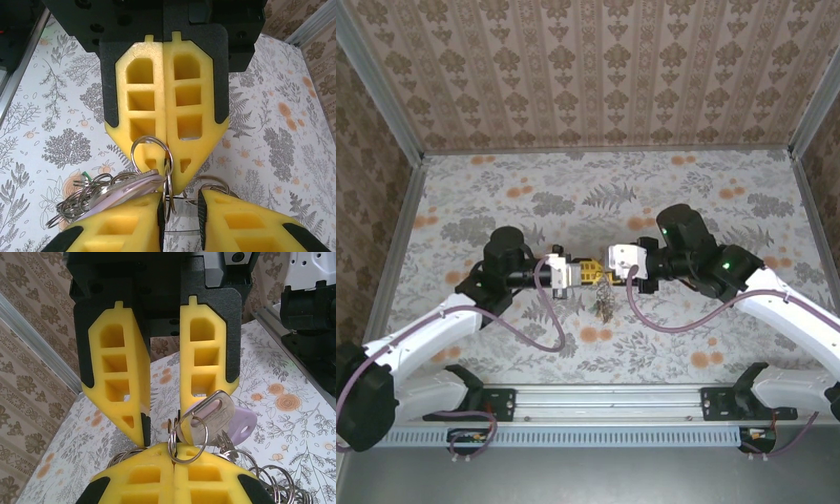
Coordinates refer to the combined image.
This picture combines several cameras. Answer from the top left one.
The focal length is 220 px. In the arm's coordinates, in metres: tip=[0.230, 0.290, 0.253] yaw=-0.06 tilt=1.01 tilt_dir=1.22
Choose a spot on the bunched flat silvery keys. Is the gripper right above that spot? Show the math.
Bunched flat silvery keys: at (125, 189)
Spot straight below the gripper: (106, 227)
Offset right in the image ≈ -0.026 m (as if seen from straight overhead; perspective puts the point's pixel right of the landing spot)
Offset up in the image ≈ 0.001 m
Image right, in the arm's axes = (cos(yaw), sin(yaw)) = (cos(-0.06), sin(-0.06)) = (0.998, -0.060)
Image up, in the arm's axes = (-sin(yaw), cos(yaw)) = (0.060, 0.998)
Move = offset right * image right + offset up * image up = -0.026 * (0.998, -0.060) + 0.001 * (0.060, 0.998) = (-0.026, 0.003) m
Target = tip + move = (0.230, 0.290) + (-0.026, 0.003) = (0.204, 0.293) m
Length of the move = sqrt((-0.026)^2 + 0.003^2) = 0.026 m
Lined up (within 0.02 m)? 0.026 >= 0.02, so no
